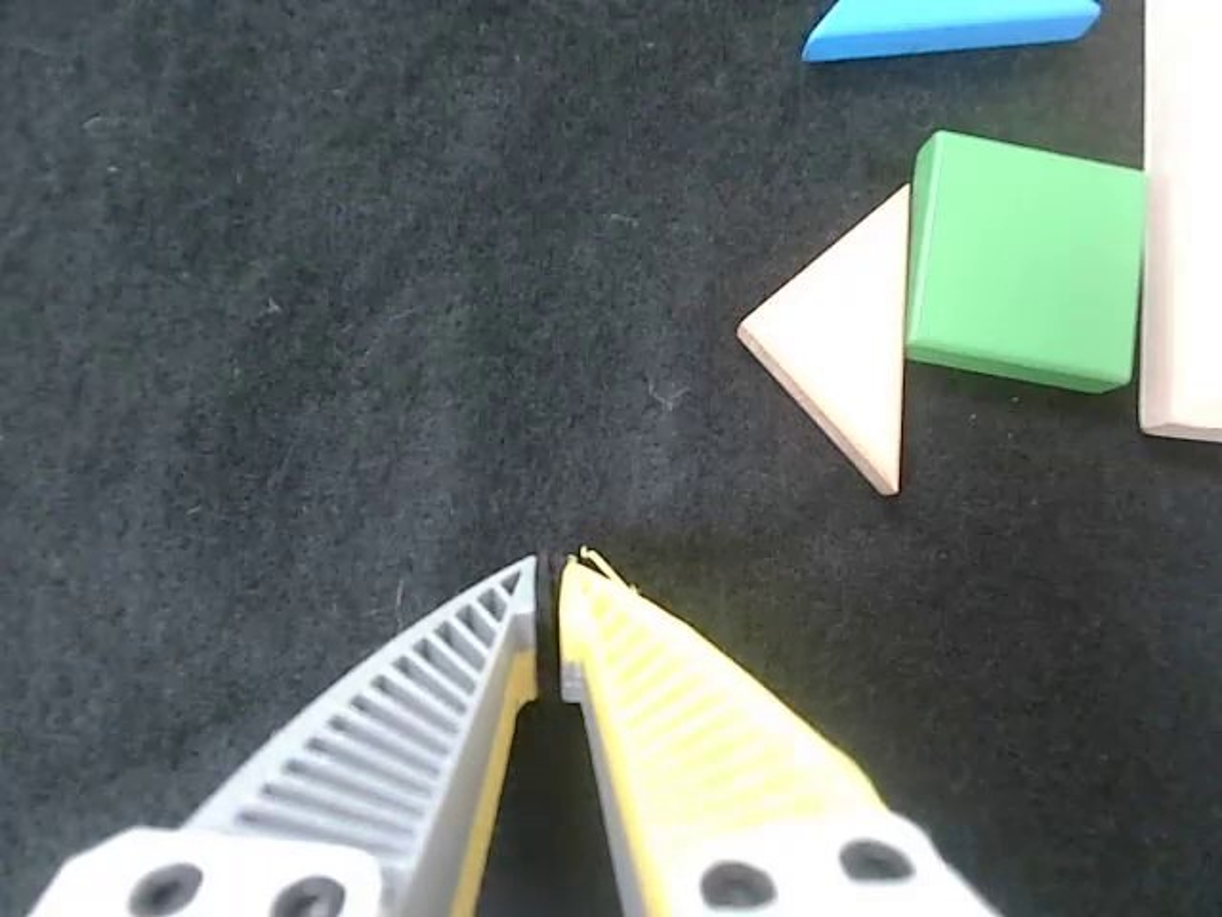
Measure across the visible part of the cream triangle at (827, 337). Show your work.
Physical size ≈ 2.6 cm
Endpoints: (737, 335), (901, 340)
Apparent size = √((901 - 737)² + (340 - 335)²) = 164 px
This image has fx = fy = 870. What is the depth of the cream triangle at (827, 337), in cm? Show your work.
Depth = focal length × physical size / apparent size = 870 × 2.6 / 164 = 13.8 cm
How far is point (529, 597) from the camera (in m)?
0.12
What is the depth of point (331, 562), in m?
0.14
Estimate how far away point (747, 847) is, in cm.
7.3
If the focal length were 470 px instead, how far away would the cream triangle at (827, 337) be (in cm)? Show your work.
Depth = focal length × physical size / apparent size = 470 × 2.6 / 164 = 7.5 cm
